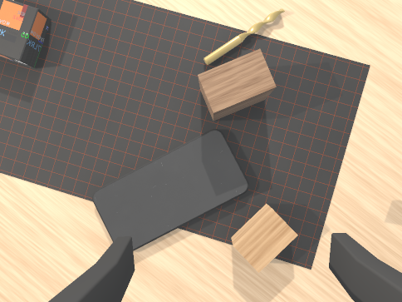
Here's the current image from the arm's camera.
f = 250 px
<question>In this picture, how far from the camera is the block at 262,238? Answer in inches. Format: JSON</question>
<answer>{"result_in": 8.7}</answer>
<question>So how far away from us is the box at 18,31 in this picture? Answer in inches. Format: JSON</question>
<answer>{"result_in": 9.4}</answer>
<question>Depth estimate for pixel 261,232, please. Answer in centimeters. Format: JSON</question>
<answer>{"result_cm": 22.0}</answer>
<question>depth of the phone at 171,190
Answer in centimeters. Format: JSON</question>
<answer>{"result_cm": 24.0}</answer>
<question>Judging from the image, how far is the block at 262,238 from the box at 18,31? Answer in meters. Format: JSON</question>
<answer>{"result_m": 0.299}</answer>
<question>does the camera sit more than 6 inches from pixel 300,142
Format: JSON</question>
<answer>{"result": true}</answer>
